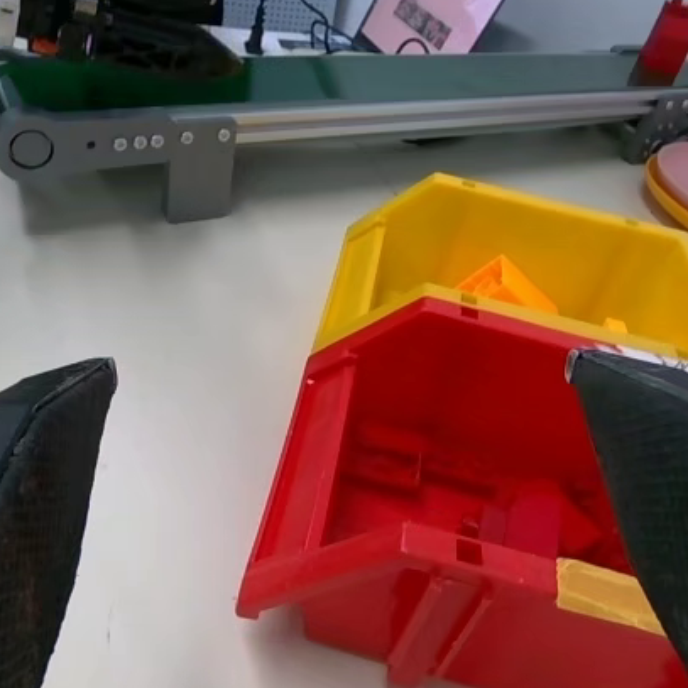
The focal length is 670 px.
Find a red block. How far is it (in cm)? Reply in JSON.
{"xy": [438, 480], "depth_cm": 26.8}
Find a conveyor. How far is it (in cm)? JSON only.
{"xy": [70, 117], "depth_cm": 34.4}
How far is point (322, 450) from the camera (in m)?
0.23
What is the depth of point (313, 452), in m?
0.23
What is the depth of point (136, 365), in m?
0.31
